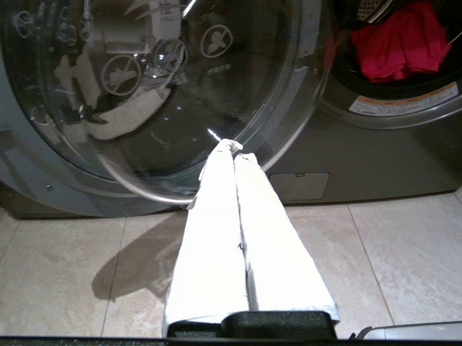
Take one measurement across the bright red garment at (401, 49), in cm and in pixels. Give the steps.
Actual size ≈ 15.1 cm
Endpoints: (387, 19), (414, 74)
Size in the image = sqrt((414 - 387)^2 + (74 - 19)^2) = 61 px
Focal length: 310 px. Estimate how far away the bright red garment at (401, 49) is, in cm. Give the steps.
Depth = focal length * actual size / size in the image = 310 * 15.1 / 61 = 76.7 cm
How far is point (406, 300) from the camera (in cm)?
74.1
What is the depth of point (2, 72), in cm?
31.4
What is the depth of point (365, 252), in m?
0.84
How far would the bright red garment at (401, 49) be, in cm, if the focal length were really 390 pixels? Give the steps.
Depth = focal length * actual size / size in the image = 390 * 15.1 / 61 = 96.5 cm
